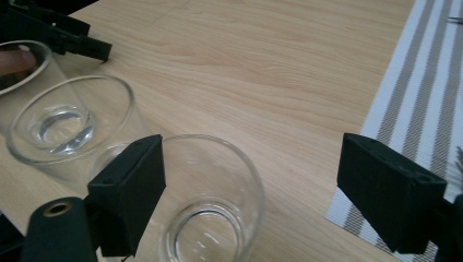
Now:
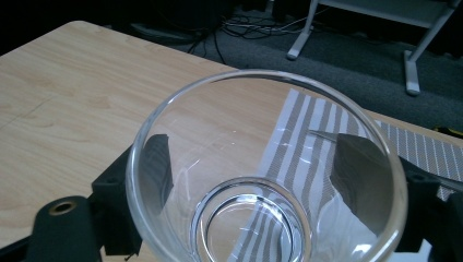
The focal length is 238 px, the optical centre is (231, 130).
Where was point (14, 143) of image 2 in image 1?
[177, 22]
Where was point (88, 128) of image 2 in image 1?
[232, 14]
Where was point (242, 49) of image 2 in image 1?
hidden
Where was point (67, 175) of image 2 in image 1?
[224, 40]
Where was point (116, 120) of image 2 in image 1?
[253, 10]
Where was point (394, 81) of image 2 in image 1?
out of view
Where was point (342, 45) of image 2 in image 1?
hidden
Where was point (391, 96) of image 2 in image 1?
out of view
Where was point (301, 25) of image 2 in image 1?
out of view
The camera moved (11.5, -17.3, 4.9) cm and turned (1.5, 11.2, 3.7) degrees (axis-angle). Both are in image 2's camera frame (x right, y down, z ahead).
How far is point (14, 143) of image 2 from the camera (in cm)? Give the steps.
Same point in image 1: (177, 22)
Lens distortion: small
Without the rotation = (177, 22) rotated by (-1.5, -11.2, -3.7) degrees = (119, 28)
Shift in y = 28 - 143 = -115 px
Pixels from centre = 28 - 130 = -102 px
Depth = (focal length * move down - pixels from centre * move ahead) / shift = (238 * (-17.3) - (-102) * 4.9) / (-115) = (-4117.4 - (-499.8)) / (-115) = -3617.6 / (-115) = 31.5 cm
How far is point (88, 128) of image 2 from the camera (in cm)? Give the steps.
Same point in image 1: (232, 14)
Lens distortion: small
Without the rotation = (232, 14) rotated by (-1.5, -11.2, -3.7) degrees = (178, 21)
Shift in y = 21 - 128 = -107 px
Pixels from centre = 21 - 130 = -109 px
Depth = (focal length * move down - pixels from centre * move ahead) / shift = (238 * (-17.3) - (-109) * 4.9) / (-107) = (-4117.4 - (-534.1)) / (-107) = -3583.3 / (-107) = 33.5 cm
